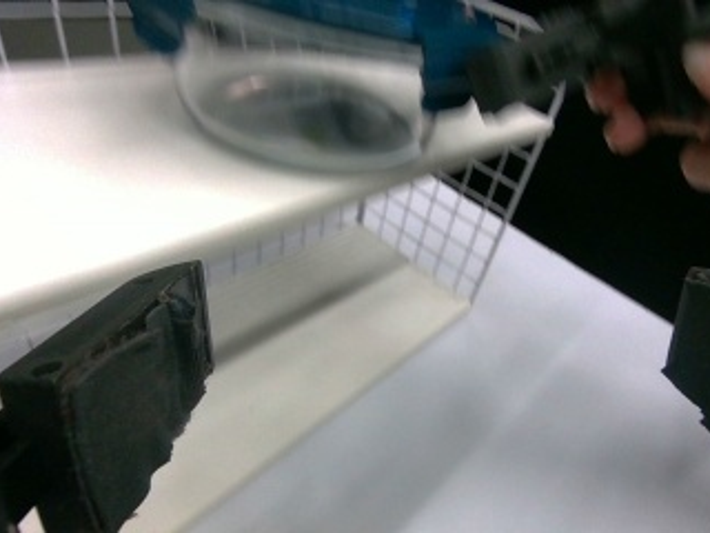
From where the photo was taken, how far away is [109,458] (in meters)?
0.065

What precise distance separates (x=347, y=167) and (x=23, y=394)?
17.5 cm

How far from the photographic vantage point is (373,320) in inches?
16.29

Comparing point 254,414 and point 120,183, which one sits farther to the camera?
point 254,414

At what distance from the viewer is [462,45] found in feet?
0.673

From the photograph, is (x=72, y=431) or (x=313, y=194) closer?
(x=72, y=431)

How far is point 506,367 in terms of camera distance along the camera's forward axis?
0.415m

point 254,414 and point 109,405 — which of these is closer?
point 109,405

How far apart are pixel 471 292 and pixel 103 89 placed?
36.2cm

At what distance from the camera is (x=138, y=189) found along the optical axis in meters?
0.181

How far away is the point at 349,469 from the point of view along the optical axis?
0.321m

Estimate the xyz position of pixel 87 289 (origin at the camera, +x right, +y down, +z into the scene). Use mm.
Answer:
(-76, 7, 145)

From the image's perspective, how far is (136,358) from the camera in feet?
0.230

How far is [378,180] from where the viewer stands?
224 mm

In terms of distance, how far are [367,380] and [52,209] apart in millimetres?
250

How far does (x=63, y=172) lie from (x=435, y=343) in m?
0.317

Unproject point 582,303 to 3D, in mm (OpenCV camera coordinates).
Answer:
(248, 40, 504)

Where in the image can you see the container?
(302,101)
